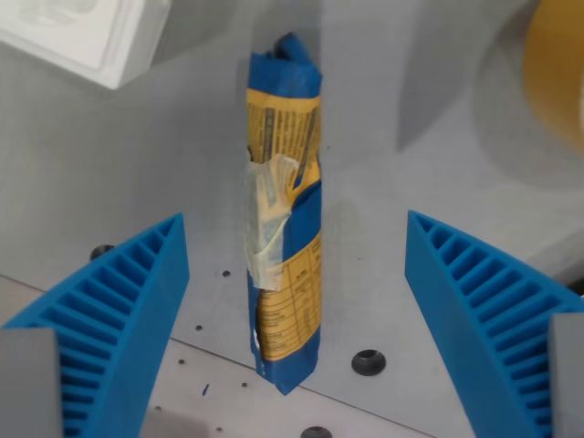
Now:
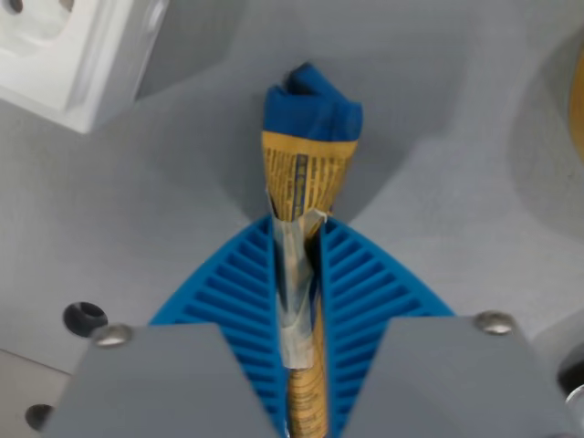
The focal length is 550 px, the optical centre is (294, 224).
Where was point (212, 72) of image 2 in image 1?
[213, 41]
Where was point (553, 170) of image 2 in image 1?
[500, 121]
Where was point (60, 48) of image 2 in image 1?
[95, 19]
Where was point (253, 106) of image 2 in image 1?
[247, 69]
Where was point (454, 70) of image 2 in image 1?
[414, 37]
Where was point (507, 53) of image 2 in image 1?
[457, 22]
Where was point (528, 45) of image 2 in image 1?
[474, 14]
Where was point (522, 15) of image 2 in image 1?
out of view
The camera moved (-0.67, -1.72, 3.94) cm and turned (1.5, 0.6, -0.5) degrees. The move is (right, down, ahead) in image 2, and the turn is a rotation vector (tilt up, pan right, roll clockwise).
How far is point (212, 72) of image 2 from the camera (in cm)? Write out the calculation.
Match in image 1: (213, 41)
Lens distortion: small
With the camera's turn undone = (213, 41) rotated by (-1.5, -0.6, 0.5) degrees = (209, 56)
Parallax in y = 56 - 72 = -16 px
Pixels from centre = 56 - 224 = -168 px
Depth = (focal length * move down - pixels from centre * move ahead) / parallax = (550 * (-1.72) - (-168) * 3.94) / (-16) = (-946 - (-661.92)) / (-16) = -284.08 / (-16) = 17.8 cm
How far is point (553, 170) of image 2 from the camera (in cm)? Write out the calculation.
Match in image 1: (500, 121)
Lens distortion: small
With the camera's turn undone = (500, 121) rotated by (-1.5, -0.6, 0.5) degrees = (493, 138)
Parallax in x = 493 - 553 = -60 px
Pixels from centre = 493 - 294 = 199 px
Depth = (focal length * move right - pixels from centre * move ahead) / parallax = (550 * (-0.67) - 199 * 3.94) / (-60) = (-368.5 - 784.06) / (-60) = -1152.56 / (-60) = 19.2 cm
